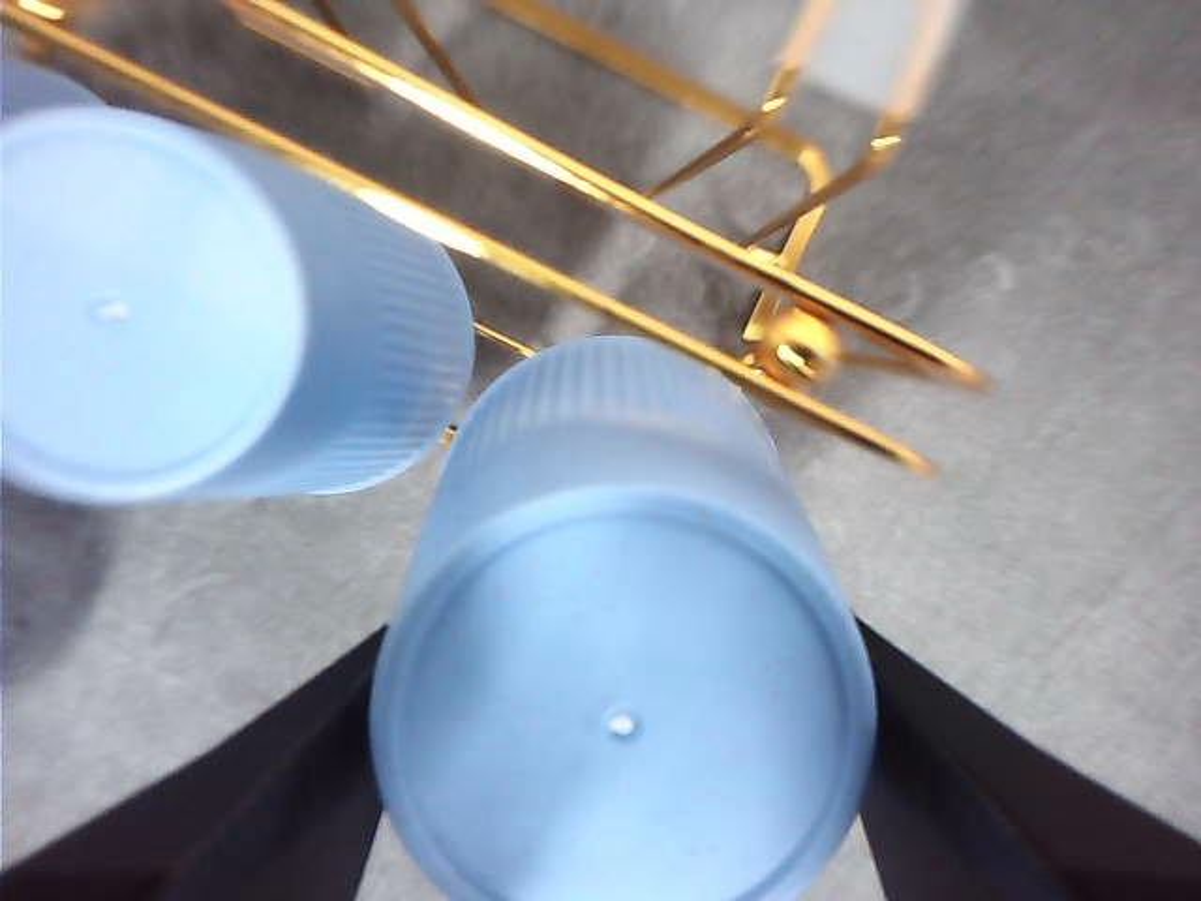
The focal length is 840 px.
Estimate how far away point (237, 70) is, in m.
0.252
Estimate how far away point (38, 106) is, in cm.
18.6
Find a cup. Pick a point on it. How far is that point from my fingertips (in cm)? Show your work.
Where the fingertips would meet: pixel (622, 651), depth ≈ 12.3 cm
Cup: pixel (623, 699), depth ≈ 9.2 cm
Forward = object depth - fingertip depth = 9.2 - 12.3 = -3.1 cm
Right of the fingertips ≈ 0.0 cm
Down from the fingertips ≈ -0.2 cm
Straight-line distance = sqrt(forward^2 + right^2 + down^2) = sqrt((-3.1)^2 + 0.0^2 + (-0.2)^2) = 3.1 cm
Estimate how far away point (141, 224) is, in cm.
11.9
